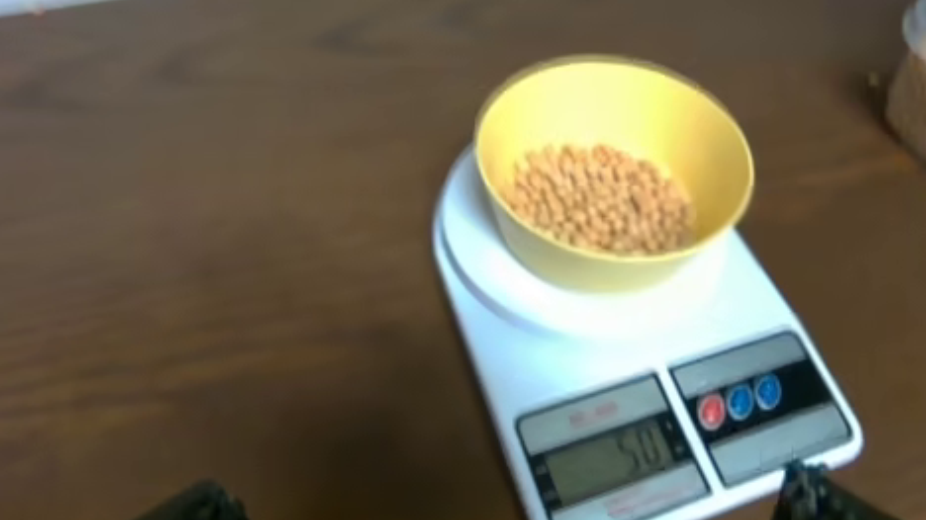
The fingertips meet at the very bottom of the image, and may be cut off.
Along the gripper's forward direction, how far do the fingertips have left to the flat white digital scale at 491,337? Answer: 18.1 centimetres
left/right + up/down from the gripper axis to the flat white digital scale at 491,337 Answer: left by 0.9 centimetres; down by 7.4 centimetres
